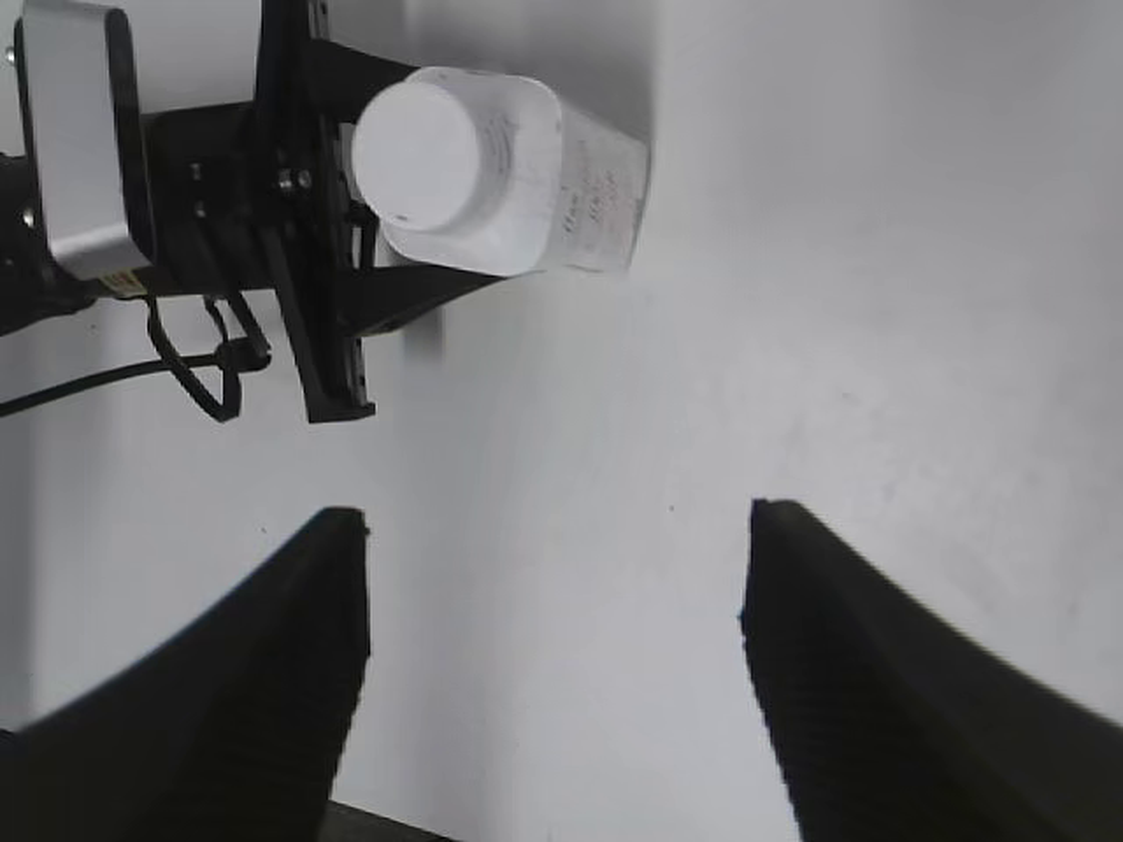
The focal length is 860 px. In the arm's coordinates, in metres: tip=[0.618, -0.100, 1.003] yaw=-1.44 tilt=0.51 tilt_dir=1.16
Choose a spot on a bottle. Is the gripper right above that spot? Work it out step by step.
Bottle: at (529, 185)
Going straight down, the gripper lands at: (806, 364)
Error right in the picture ~ -0.063 m
Error up in the picture ~ 0.061 m
Picture right, in the arm's axes = (cos(yaw), sin(yaw)) = (cos(-1.44), sin(-1.44)) = (0.130, -0.991)
Picture up, in the arm's axes = (-sin(yaw), cos(yaw)) = (0.991, 0.130)
Move = error right * picture right + error up * picture up = -0.063 * (0.130, -0.991) + 0.061 * (0.991, 0.130) = (0.052, 0.070) m
Goal = tip + move = (0.618, -0.100) + (0.052, 0.070) = (0.670, -0.030) m
Length of the move = sqrt(0.052**2 + 0.070**2) = 0.087 m
Lined up (within 0.02 m)? 0.087 >= 0.02, so no
